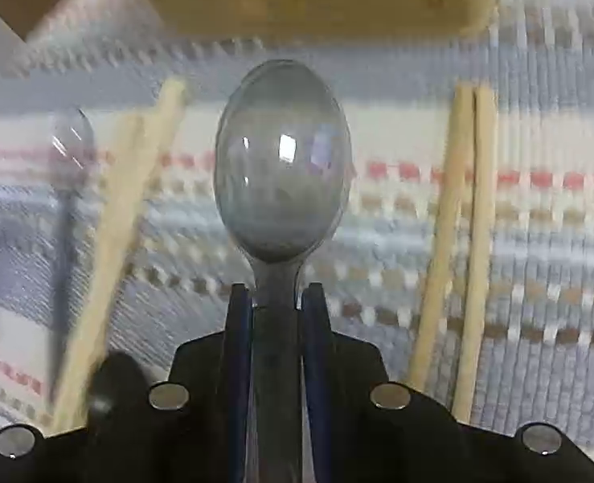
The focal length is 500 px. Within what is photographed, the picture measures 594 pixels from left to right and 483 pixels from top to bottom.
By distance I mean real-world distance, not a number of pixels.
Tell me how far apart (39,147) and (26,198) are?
0.036 m

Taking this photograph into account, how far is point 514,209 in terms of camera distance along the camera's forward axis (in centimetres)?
16.8

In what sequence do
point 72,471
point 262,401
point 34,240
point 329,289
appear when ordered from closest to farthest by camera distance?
1. point 72,471
2. point 262,401
3. point 329,289
4. point 34,240

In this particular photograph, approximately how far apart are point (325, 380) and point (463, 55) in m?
0.166

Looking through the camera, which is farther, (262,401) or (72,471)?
(262,401)

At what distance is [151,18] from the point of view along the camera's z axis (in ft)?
0.922

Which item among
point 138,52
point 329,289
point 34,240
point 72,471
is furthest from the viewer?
point 138,52

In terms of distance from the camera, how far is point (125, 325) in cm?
20.9

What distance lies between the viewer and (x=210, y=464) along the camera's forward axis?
0.068 meters

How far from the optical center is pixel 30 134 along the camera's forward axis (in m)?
0.285

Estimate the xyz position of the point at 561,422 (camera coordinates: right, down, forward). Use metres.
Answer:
(0.087, 0.062, 0.140)

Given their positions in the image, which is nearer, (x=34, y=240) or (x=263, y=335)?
(x=263, y=335)

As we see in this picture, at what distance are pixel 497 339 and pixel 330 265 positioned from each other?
0.067m

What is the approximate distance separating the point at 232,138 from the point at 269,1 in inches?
5.37

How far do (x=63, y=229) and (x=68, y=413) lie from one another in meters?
0.097

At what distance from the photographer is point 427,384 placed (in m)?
0.160

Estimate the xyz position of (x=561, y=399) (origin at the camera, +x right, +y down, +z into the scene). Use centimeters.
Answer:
(8.7, 5.4, 14.2)

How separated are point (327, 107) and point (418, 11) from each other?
0.114m

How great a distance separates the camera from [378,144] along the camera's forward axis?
197 mm

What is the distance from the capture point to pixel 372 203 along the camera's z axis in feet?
0.620

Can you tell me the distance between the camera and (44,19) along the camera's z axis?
1.836 feet

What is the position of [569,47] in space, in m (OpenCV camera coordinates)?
(0.120, -0.080, 0.179)
